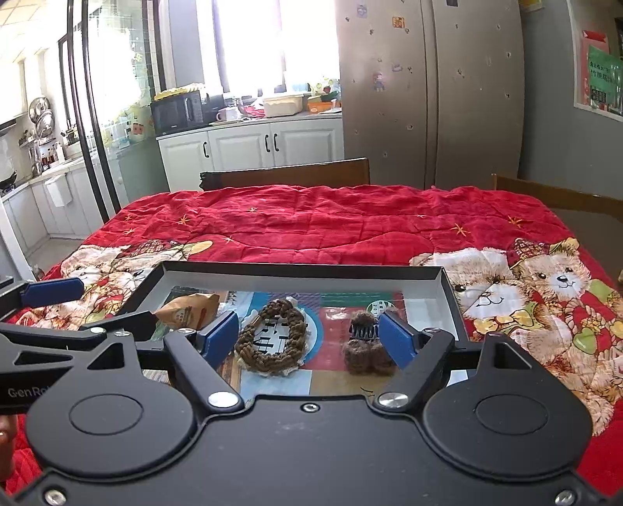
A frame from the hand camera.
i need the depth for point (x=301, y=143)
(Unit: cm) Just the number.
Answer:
169.2
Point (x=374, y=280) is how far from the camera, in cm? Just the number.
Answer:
28.7
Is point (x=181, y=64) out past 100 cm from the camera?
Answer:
Yes
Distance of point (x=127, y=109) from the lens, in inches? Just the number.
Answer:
64.9
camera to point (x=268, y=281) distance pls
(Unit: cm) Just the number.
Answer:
30.5
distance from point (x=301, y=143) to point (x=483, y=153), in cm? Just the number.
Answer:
104.5
